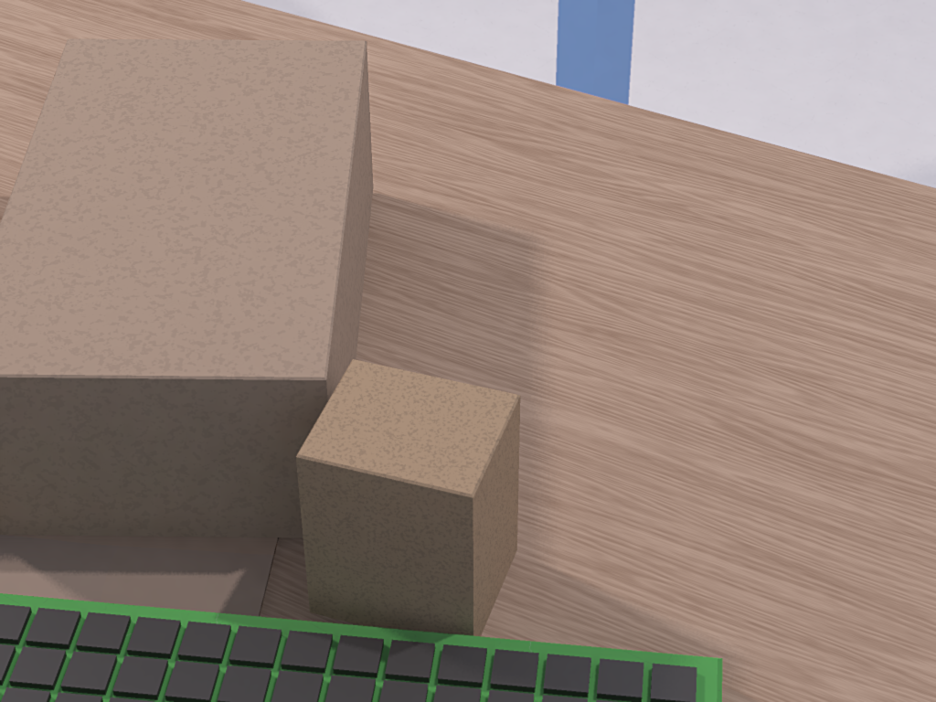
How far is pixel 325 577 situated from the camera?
2.219ft

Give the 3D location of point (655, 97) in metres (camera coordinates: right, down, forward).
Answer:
(0.262, -0.353, 2.511)

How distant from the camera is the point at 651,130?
0.949 meters

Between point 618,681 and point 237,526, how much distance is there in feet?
0.557

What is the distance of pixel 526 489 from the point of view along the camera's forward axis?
2.444 feet

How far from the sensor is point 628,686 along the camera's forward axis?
64.2 centimetres

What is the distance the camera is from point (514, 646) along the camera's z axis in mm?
660

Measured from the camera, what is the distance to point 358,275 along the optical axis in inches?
32.13

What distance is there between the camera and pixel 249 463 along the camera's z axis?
0.694 metres

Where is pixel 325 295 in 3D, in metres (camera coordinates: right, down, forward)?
(-0.055, -0.022, 0.703)

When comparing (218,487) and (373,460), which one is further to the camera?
(218,487)

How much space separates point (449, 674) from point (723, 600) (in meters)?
0.119

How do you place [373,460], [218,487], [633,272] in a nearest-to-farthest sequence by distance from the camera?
[373,460], [218,487], [633,272]

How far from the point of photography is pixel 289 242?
72.9 centimetres

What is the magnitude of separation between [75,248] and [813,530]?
0.319 m

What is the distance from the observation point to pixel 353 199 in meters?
0.781

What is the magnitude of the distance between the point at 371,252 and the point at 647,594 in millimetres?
249

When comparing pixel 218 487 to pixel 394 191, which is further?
pixel 394 191

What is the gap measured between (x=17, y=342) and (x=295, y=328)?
0.344 feet

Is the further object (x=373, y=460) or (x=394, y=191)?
(x=394, y=191)

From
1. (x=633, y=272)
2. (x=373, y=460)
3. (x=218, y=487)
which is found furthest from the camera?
(x=633, y=272)

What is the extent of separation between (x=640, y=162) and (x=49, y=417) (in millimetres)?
369

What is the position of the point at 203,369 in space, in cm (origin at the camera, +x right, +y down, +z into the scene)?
(-9.8, 0.7, 67.0)
